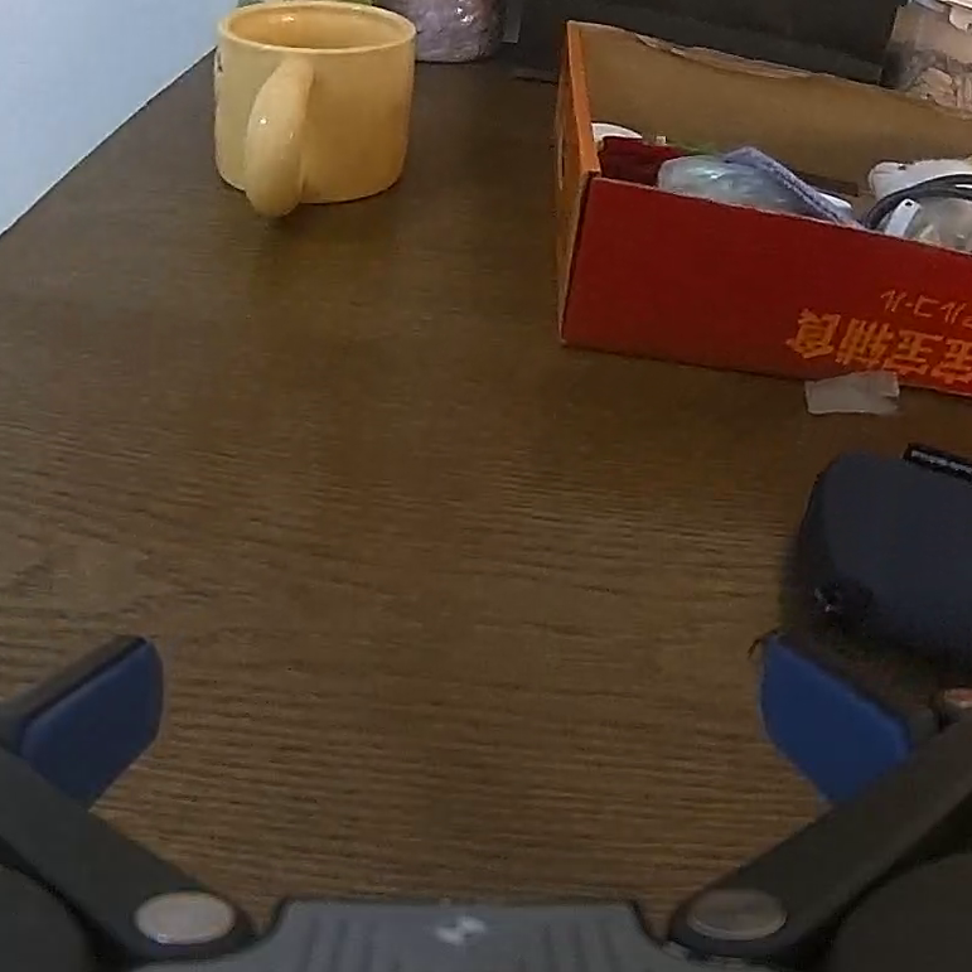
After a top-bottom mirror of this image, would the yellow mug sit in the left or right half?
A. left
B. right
A. left
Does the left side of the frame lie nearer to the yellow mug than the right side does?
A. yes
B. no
A. yes
